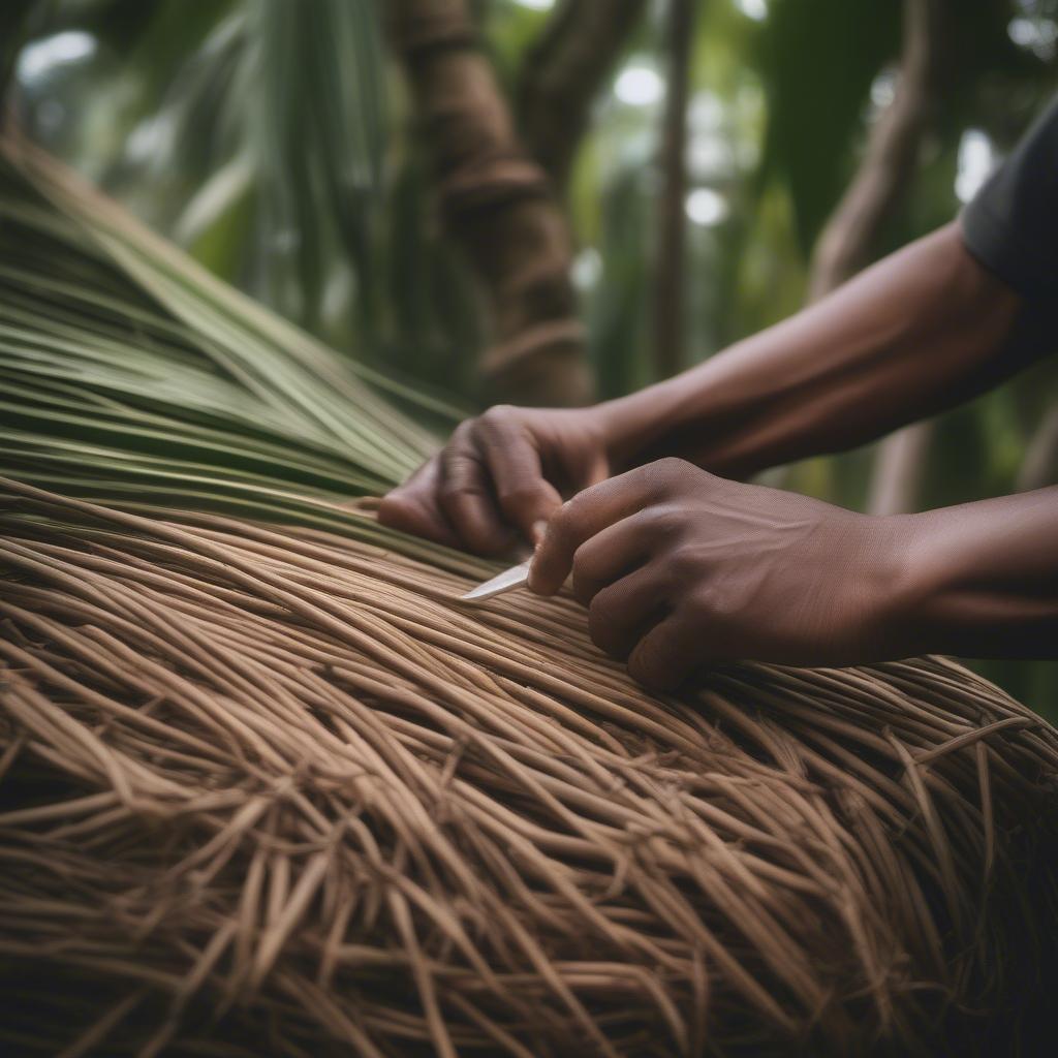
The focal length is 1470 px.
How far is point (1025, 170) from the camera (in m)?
0.621
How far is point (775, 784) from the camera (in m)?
0.460
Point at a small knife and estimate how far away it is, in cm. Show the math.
Pixel: (500, 583)
Edge pixels: (465, 600), (531, 564)
Span in pixels = √((531 − 465)² + (600 − 564)²) = 75 px
Physical span ≈ 2.7 cm
Distance from the camera = focal length × physical span ÷ span in pixels = 1470 × 2.7 ÷ 75 = 52.9 cm
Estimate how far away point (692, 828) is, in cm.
43.6
